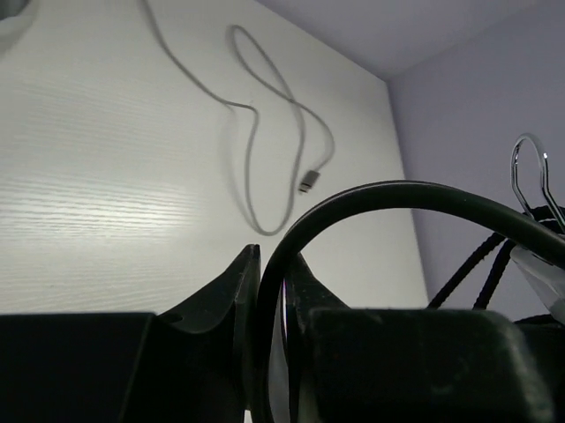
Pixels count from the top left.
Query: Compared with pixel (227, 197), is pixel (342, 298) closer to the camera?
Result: No
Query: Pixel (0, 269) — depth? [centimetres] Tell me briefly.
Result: Roughly 24.8 cm.
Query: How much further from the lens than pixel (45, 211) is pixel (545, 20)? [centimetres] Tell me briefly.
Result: Around 35.6 cm, I think.
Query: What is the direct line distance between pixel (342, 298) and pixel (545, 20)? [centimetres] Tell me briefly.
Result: Roughly 63.1 cm in a straight line.
